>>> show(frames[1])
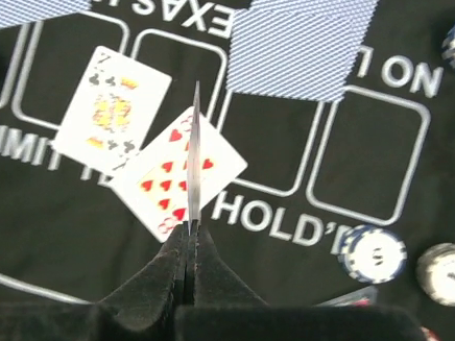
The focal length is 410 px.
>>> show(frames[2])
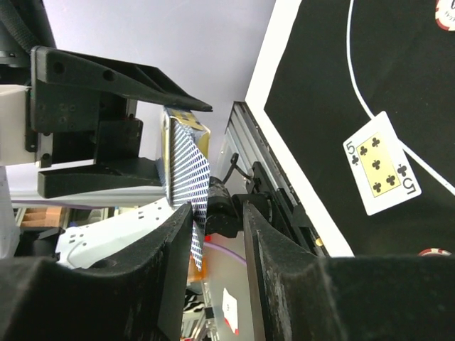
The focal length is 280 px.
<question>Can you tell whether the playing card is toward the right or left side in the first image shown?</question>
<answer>Left.</answer>
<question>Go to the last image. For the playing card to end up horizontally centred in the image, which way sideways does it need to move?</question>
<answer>Left.</answer>
